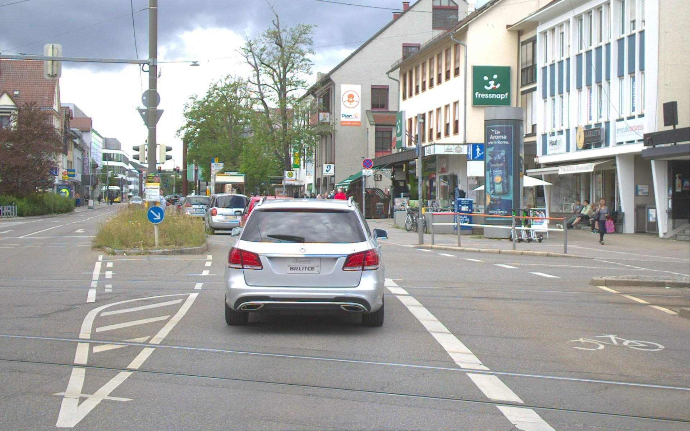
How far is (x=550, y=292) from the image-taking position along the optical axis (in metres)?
19.6

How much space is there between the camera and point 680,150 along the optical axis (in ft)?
139

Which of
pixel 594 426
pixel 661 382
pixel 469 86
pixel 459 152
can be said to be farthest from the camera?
pixel 469 86

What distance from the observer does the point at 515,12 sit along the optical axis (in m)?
62.0

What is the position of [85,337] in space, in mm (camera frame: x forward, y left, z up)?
(13668, 2855, -1396)

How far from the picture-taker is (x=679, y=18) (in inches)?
1778

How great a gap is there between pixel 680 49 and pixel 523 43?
683 inches

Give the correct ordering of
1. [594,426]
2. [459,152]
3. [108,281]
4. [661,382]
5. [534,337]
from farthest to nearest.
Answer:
1. [459,152]
2. [108,281]
3. [534,337]
4. [661,382]
5. [594,426]

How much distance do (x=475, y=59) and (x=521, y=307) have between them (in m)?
46.2

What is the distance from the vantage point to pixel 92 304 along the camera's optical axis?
17490mm

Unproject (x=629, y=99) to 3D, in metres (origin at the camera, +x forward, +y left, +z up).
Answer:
(48.70, -11.33, 4.38)

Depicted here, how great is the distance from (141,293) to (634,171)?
3307 centimetres

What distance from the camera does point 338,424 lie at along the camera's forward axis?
27.7 ft

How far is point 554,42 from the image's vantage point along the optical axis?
192ft

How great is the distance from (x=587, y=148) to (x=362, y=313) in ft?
138

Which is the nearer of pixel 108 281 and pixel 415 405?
pixel 415 405

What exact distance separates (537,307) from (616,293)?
2.92m

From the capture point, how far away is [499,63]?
61.9 metres

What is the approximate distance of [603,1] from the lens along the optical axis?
170ft

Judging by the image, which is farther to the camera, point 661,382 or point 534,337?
point 534,337

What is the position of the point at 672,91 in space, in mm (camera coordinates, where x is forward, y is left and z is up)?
(45131, -12076, 4376)

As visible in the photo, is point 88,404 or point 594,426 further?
point 88,404

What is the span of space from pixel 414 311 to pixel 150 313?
351 centimetres
